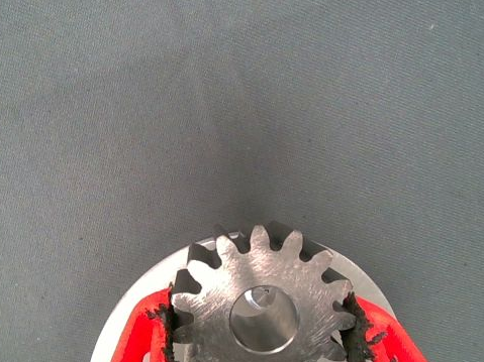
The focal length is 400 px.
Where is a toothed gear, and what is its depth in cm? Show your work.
Pixel: (254, 271)
Edge pixels: (190, 322), (340, 308)
Size in pixels = sqrt((340 - 190)**2 + (322 - 308)**2) = 151 px
Real size ~ 3.4 cm
Depth = focal length * real size / size in pixels = 400 * 3.4 / 151 = 9.0 cm
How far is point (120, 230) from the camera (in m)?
0.16
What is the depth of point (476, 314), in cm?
18.8
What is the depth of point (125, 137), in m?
0.16
